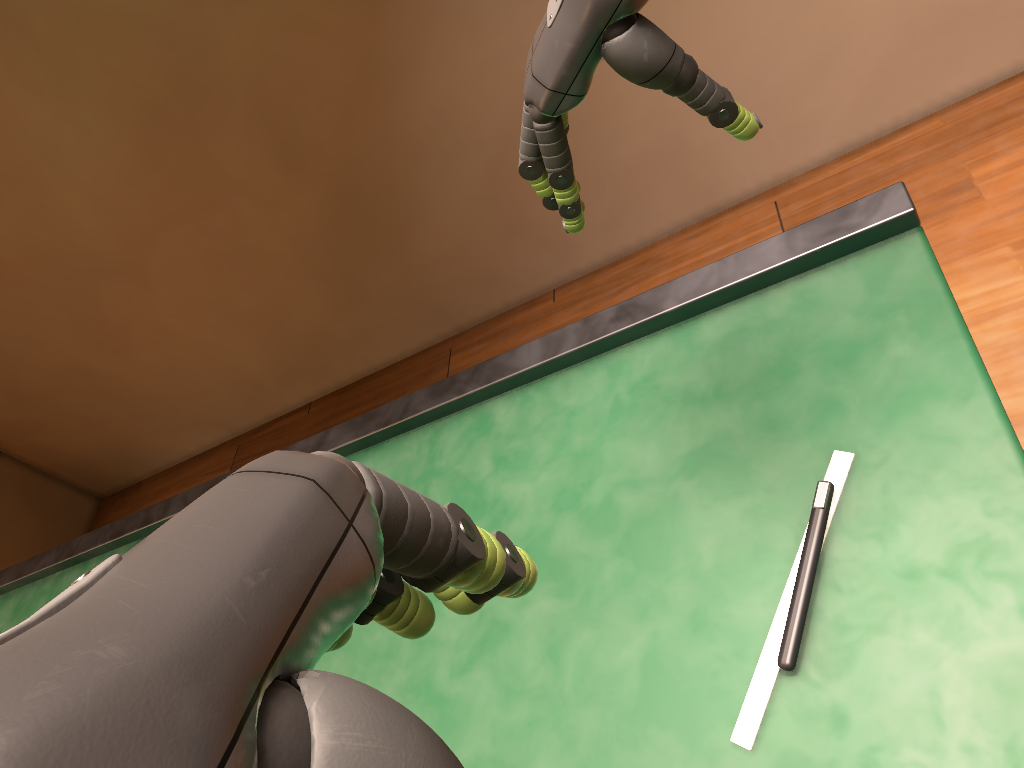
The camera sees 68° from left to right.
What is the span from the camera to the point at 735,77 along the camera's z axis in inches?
63.66

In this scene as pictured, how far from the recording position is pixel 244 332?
233.7 cm

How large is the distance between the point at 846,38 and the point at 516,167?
0.752 meters

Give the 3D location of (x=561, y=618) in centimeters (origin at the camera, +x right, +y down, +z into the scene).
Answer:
(4.1, 19.5, 62.7)

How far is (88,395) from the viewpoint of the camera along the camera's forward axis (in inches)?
103.71

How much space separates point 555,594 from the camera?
644mm

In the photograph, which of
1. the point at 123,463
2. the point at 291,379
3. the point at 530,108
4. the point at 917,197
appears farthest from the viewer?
the point at 123,463

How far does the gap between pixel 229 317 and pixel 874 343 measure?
80.70 inches

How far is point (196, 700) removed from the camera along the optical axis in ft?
0.259

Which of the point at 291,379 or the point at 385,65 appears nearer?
the point at 385,65

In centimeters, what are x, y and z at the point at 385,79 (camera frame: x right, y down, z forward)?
(-27.8, -67.0, 165.6)

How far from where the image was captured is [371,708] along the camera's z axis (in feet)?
0.314

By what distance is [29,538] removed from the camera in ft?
9.623

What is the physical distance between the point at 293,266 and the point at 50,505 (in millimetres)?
1763

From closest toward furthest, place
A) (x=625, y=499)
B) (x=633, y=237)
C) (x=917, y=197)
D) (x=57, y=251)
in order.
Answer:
(x=625, y=499)
(x=917, y=197)
(x=633, y=237)
(x=57, y=251)

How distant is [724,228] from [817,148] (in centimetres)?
27.0

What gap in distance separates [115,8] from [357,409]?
1249 mm

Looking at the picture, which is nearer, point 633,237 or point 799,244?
point 799,244

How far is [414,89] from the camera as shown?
65.80 inches

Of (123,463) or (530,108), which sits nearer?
(530,108)

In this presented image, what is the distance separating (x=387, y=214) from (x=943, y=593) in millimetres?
1692

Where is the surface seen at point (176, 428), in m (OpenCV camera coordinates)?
(-1.237, 0.164, 2.773)

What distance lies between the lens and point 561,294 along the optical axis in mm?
2100
